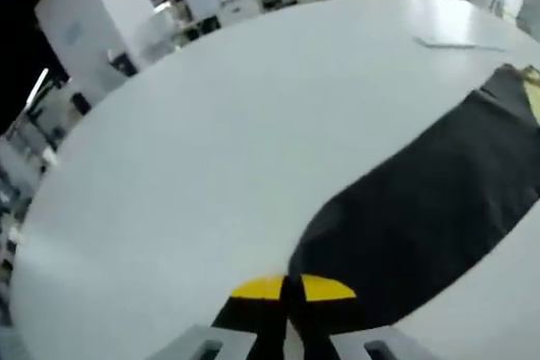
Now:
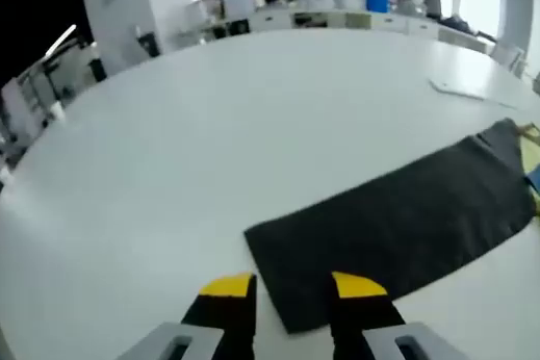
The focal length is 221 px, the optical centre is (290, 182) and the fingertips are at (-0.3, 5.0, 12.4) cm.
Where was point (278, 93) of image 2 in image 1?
[261, 84]
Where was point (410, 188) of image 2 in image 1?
[427, 164]
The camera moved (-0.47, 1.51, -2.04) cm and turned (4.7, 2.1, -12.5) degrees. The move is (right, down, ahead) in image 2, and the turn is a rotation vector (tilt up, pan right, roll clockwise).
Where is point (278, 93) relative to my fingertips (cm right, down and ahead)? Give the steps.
Same point in image 1: (261, 84)
Lens distortion: small
With the camera's turn undone = (261, 84) rotated by (-4.7, -2.1, 12.5) degrees = (273, 100)
Parallax in y = 100 - 93 = 7 px, too small to triangulate
Estimated depth ≈ 31.6 cm
Right of the camera ≈ -1.8 cm
Down from the camera ≈ -13.5 cm
From the fingertips = (right, down, depth) - fingertips = (-1.8, -13.5, 31.6) - (-0.3, 5.0, 12.4) = (-1.5, -18.5, 19.2) cm
Would the fingertips close on that exact spot? no
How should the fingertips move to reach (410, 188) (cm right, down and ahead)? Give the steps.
Same point in image 1: (427, 164)
Lens distortion: large, but it has little effect on this depth
With the camera's turn undone = (427, 164) rotated by (-4.7, -2.1, 12.5) degrees = (415, 211)
Parallax in y = 211 - 188 = 23 px
Pixels from centre = 211 - 182 = 29 px
Depth = (focal length × move down - pixels from centre × move ahead) / parallax = (221 × 1.51 - 29 × (-2.04)) / 23 = (333.71 - (-59.16)) / 23 = 392.87 / 23 = 17.1 cm
Right of the camera ≈ 10.4 cm
Down from the camera ≈ 0.6 cm
From the fingertips = (right, down, depth) - fingertips = (10.4, 0.6, 17.1) - (-0.3, 5.0, 12.4) = (10.7, -4.4, 4.7) cm
Would the fingertips close on that exact spot? no
